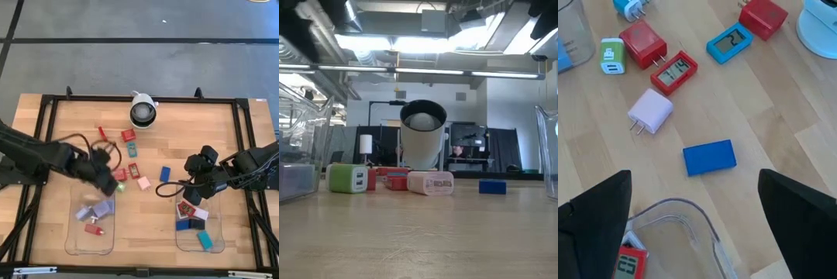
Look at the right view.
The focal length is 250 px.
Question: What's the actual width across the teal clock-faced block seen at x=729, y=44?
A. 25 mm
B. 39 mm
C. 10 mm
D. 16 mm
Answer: B. 39 mm

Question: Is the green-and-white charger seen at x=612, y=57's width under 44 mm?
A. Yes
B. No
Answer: A. Yes

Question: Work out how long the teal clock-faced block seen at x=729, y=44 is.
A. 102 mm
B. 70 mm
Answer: B. 70 mm

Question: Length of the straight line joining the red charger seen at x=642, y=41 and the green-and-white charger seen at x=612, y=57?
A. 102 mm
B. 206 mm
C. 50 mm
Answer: C. 50 mm

